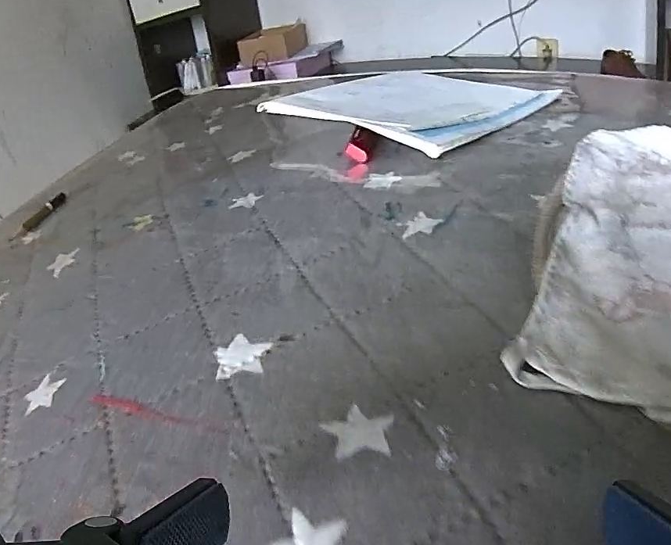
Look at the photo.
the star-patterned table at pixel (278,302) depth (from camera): 0.281 metres
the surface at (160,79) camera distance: 2.524 metres
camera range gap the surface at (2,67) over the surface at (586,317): 1.551 metres
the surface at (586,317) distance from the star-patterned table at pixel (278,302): 0.142 metres
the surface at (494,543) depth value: 0.151 metres
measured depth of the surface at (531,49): 2.208 metres
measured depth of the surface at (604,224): 0.288 metres
